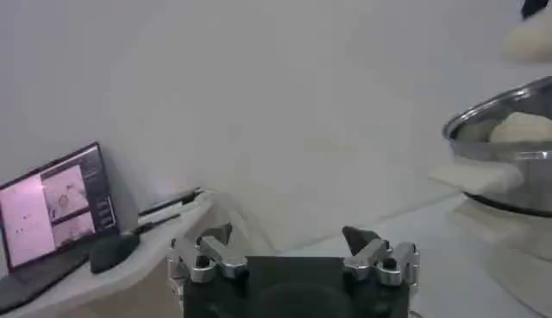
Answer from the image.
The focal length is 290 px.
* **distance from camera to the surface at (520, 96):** 415 millimetres
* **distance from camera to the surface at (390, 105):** 640 millimetres
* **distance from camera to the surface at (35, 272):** 661 millimetres
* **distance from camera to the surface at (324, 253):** 659 millimetres
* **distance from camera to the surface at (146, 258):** 451 millimetres
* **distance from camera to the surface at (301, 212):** 724 millimetres
